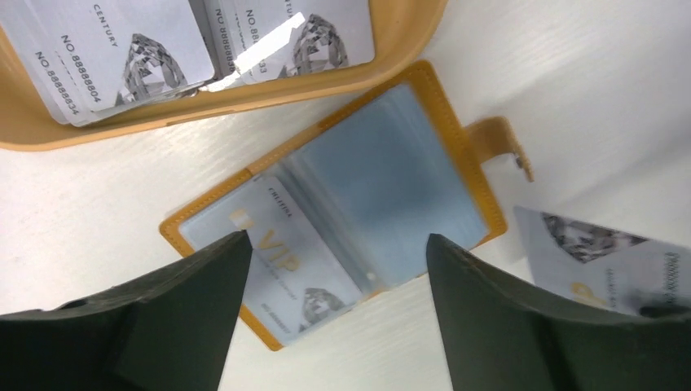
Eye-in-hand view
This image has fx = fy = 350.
<question>How far does the VIP card located at <298, 273> sit to either side of the jaws, in millimeters? A rough figure will do. Say it as you would aloud.</question>
<answer>Twenty-four millimetres left.</answer>
<question>fingertips to the VIP card located at <298, 273>, forward component along the approach axis only, in millimeters? A rough figure will do. Say it as you would aloud.</question>
<answer>Nine millimetres.</answer>
<question>Hey, is the single held card located at <599, 260> within 62 millimetres of your fingertips right now?</question>
<answer>No.</answer>
